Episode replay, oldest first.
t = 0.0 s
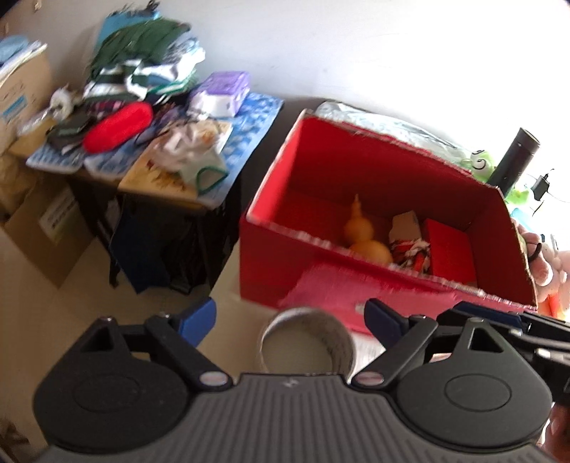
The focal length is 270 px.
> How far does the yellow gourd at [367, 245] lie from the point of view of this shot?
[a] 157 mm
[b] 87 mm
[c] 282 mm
c
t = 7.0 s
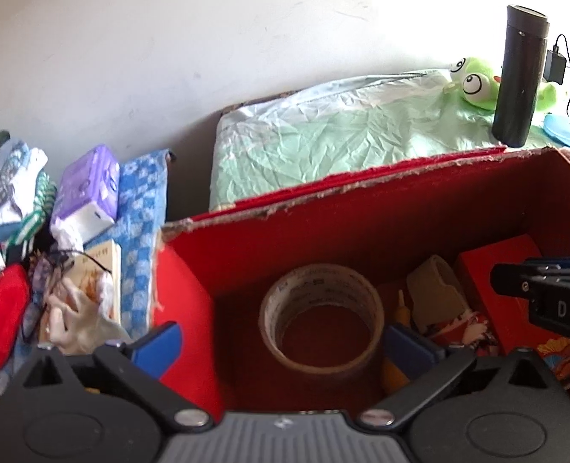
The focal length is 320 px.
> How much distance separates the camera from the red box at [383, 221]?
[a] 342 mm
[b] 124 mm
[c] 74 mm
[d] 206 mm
d
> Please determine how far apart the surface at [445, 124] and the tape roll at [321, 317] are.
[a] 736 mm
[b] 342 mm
b
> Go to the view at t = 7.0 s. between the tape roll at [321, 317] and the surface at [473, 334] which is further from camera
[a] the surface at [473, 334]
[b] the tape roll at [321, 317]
b
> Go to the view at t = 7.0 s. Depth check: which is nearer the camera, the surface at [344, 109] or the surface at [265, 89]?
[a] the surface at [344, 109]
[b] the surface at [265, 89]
a
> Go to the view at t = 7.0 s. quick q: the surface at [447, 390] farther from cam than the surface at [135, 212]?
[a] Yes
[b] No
b
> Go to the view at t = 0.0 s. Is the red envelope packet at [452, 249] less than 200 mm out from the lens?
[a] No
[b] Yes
a
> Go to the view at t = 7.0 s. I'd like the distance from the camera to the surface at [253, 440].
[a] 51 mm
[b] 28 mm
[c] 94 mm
a
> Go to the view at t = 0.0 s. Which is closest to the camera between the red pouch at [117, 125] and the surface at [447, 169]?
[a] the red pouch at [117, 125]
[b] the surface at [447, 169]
b
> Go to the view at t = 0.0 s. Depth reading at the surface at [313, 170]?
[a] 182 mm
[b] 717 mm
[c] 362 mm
c
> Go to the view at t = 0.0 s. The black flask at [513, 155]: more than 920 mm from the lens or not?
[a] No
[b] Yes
a
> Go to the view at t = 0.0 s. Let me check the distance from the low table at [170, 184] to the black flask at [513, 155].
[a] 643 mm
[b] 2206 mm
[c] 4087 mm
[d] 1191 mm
a
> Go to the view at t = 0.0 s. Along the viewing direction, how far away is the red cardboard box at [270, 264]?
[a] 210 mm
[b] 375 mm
a
